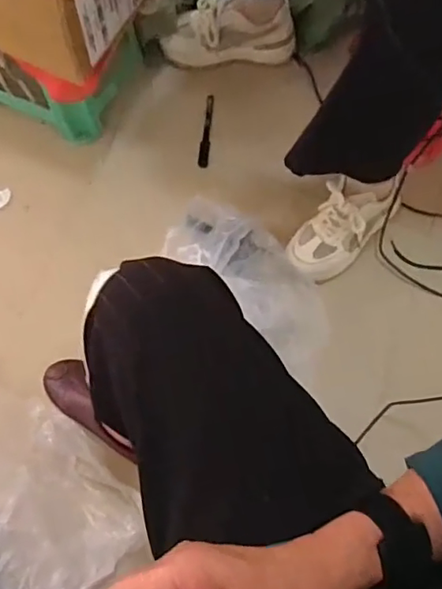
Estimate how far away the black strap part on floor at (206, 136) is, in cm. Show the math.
Opposite edges: (210, 94), (202, 168)
Physical size ≈ 13.7 cm
Size in pixels = √((210 - 202)² + (168 - 94)²) = 74 px
Focal length ≈ 550 px
Depth = focal length · physical size / size in pixels = 550 · 13.7 / 74 = 101.8 cm
